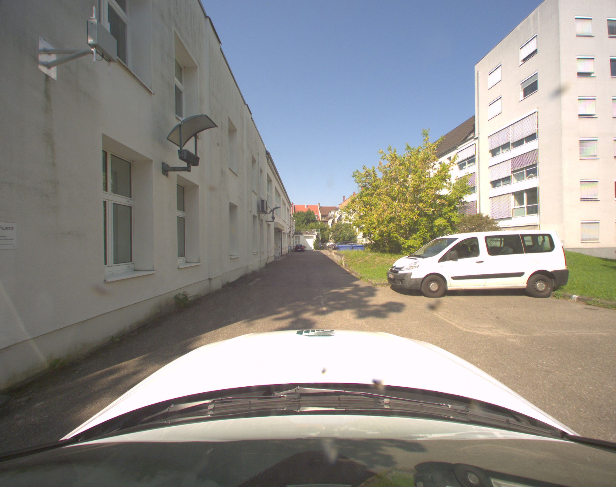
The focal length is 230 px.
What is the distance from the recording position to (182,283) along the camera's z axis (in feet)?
19.1

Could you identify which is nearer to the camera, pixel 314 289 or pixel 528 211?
pixel 314 289

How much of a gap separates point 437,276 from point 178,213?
23.7 feet

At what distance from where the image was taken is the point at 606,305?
545 centimetres

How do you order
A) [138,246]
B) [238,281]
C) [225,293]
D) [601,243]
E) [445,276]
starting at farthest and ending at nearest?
[601,243]
[238,281]
[225,293]
[445,276]
[138,246]

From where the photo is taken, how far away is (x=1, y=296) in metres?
2.39

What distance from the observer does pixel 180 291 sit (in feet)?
18.7

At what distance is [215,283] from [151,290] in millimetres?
3101

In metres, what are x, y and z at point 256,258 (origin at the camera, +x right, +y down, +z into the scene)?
(-3.41, 1.00, 14.15)

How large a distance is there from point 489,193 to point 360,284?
2253 centimetres

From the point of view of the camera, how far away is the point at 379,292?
7513 millimetres

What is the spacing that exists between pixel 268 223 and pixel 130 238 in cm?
1472

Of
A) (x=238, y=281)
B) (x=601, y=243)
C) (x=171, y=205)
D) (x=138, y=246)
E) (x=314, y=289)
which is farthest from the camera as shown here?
(x=601, y=243)

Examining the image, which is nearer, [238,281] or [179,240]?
[179,240]

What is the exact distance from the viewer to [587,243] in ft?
56.3

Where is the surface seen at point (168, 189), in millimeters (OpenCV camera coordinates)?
(-3290, -1195, 5290)

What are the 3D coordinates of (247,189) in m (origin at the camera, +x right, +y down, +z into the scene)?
(-3.35, -2.66, 11.88)

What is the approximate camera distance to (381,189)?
55.6 feet

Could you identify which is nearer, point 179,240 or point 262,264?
point 179,240

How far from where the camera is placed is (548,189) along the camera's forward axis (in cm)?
1817

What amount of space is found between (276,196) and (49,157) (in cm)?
2348

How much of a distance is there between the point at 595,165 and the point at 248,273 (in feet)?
85.6

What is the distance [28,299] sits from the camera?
2599 millimetres
